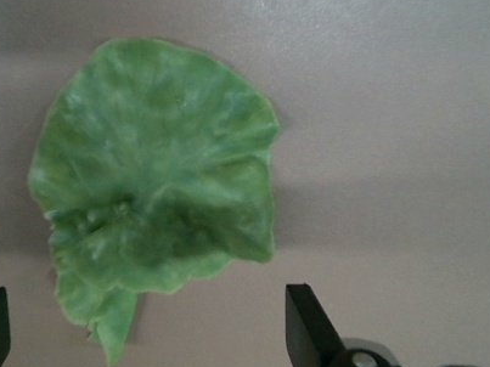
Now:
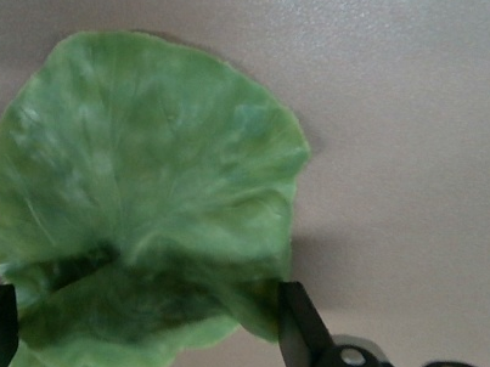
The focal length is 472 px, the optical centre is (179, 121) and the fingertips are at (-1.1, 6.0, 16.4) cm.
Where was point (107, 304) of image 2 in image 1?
[132, 239]
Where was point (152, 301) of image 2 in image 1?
[166, 238]
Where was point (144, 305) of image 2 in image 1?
[160, 241]
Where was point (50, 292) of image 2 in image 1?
[87, 233]
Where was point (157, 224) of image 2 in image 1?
[168, 179]
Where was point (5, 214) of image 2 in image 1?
[56, 172]
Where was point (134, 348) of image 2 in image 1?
[153, 274]
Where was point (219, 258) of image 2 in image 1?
[215, 204]
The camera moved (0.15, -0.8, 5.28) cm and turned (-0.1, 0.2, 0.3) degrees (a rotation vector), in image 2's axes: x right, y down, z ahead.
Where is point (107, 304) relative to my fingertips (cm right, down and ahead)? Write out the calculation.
Same point in image 1: (132, 239)
Lens distortion: small
With the camera's turn undone = (132, 239) rotated by (0.1, -0.2, -0.3) degrees = (131, 238)
Disparity in y = 238 − 304 = -66 px
Pixels from centre = 238 − 121 = 117 px
Depth = (focal length × move down − pixels from centre × move ahead) ÷ disparity = (472 × (-0.8) − 117 × 5.28) ÷ (-66) = (-377.6 − 617.76) ÷ (-66) = -995.36 ÷ (-66) = 15.1 cm
Right of the camera = (x − centre x) × depth ÷ focal length = (107 − 179) × 15.1 ÷ 472 = -2.3 cm
Down from the camera = (y − centre y) × depth ÷ focal length = (304 − 121) × 15.1 ÷ 472 = 5.9 cm
From the fingertips = (right, down, depth) − fingertips = (-2.3, 5.9, 15.1) − (-1.1, 6.0, 16.4) = (-1.2, -0.1, -1.3) cm
Would closing now pinch that exact spot? yes
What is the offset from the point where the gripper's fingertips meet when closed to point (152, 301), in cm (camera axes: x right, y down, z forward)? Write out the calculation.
Same point in image 1: (166, 238)
Lens distortion: small
With the camera's turn undone = (166, 238) rotated by (0.1, -0.2, -0.3) degrees = (165, 237)
Disparity in y = 237 − 301 = -64 px
Pixels from centre = 237 − 121 = 116 px
Depth = (focal length × move down − pixels from centre × move ahead) ÷ disparity = (472 × (-0.8) − 116 × 5.28) ÷ (-64) = (-377.6 − 612.48) ÷ (-64) = -990.08 ÷ (-64) = 15.5 cm
Right of the camera = (x − centre x) × depth ÷ focal length = (152 − 179) × 15.5 ÷ 472 = -0.9 cm
Down from the camera = (y − centre y) × depth ÷ focal length = (301 − 121) × 15.5 ÷ 472 = 5.9 cm
From the fingertips = (right, down, depth) − fingertips = (-0.9, 5.9, 15.5) − (-1.1, 6.0, 16.4) = (0.2, -0.1, -0.9) cm
Would closing now pinch that exact spot? yes
